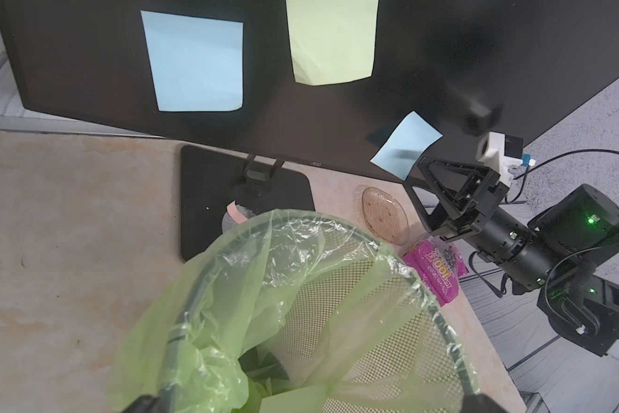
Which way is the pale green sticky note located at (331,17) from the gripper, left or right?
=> Right
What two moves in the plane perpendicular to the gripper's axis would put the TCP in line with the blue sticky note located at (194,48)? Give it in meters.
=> Left 0.086m and up 0.089m
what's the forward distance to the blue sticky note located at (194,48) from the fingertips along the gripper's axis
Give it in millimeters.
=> Approximately 228mm
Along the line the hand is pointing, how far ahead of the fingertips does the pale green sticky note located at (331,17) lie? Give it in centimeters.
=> Approximately 23.3cm
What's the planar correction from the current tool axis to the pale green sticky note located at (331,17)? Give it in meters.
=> Right 0.026m and up 0.110m
